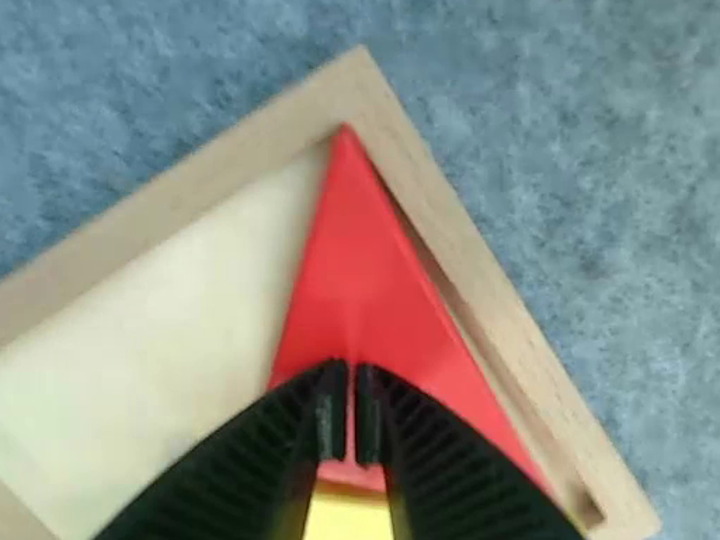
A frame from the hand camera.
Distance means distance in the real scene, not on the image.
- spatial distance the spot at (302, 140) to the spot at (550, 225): 5.2 centimetres
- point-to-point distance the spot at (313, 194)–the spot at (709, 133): 7.7 centimetres
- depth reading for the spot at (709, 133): 12.0 centimetres
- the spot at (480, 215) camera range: 12.4 centimetres
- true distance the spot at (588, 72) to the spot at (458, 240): 4.0 centimetres
